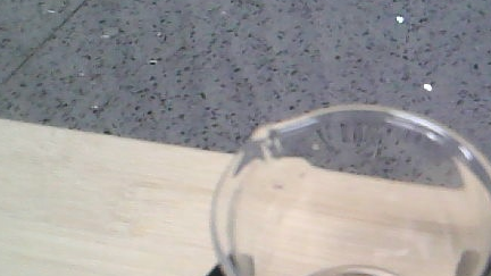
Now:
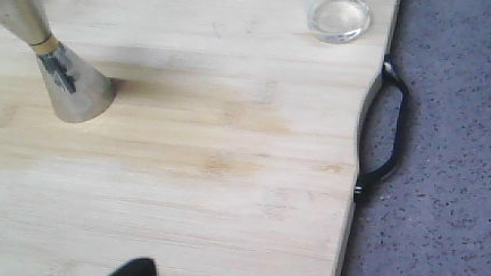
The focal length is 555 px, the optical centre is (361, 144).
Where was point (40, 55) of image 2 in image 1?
out of view
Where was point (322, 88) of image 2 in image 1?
out of view
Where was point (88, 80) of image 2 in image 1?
out of view
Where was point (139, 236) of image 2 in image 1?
out of view
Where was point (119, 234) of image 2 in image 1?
out of view
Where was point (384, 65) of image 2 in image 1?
out of view
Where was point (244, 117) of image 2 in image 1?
out of view
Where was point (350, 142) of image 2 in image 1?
out of view
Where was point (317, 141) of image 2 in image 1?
out of view
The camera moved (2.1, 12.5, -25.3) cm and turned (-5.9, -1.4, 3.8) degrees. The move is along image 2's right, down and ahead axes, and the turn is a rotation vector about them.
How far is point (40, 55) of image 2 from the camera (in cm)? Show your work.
Same point in image 1: out of view, so can't triangulate
Depth: about 33.2 cm
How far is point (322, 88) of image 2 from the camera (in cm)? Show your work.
Same point in image 1: out of view, so can't triangulate
Depth: about 36.1 cm
